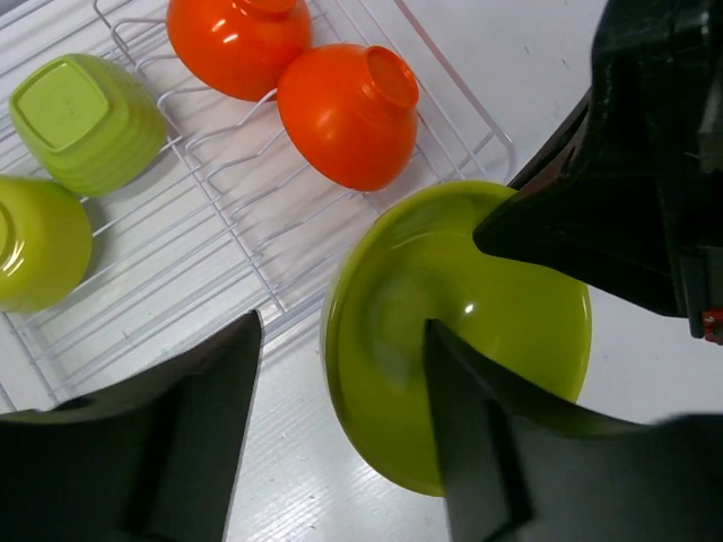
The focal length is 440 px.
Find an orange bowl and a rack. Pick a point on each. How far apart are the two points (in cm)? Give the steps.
Orange bowl: at (347, 98), depth ≈ 27.7 cm
Rack: at (232, 228), depth ≈ 38.0 cm
Offset across the image ≈ 12.4 cm
Depth offset = 38.0 − 27.7 = 10.3 cm
Straight-line distance = √(offset across the image² + depth offset²) = √(12.4² + 10.3²) = 16.1 cm
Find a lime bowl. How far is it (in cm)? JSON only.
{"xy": [418, 268], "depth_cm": 19.6}
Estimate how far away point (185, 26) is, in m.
0.303
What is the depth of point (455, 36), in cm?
40.5
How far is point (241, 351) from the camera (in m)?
0.125
